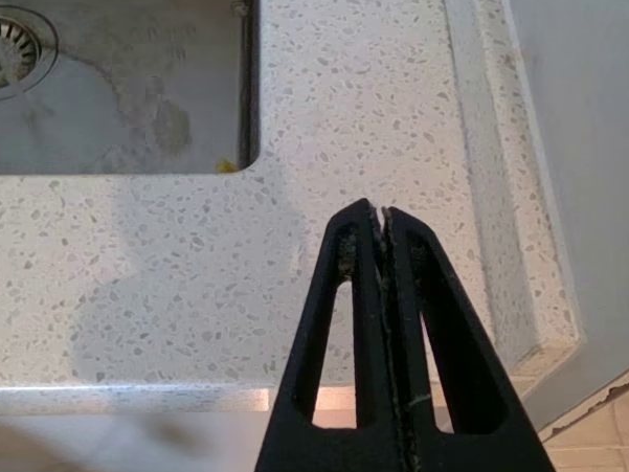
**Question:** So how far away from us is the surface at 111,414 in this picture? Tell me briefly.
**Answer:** Roughly 29.5 centimetres.

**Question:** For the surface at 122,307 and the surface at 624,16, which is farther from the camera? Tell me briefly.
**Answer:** I'd go with the surface at 122,307.

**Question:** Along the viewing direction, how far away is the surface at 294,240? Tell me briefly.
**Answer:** The camera is 28.8 centimetres from the surface at 294,240.

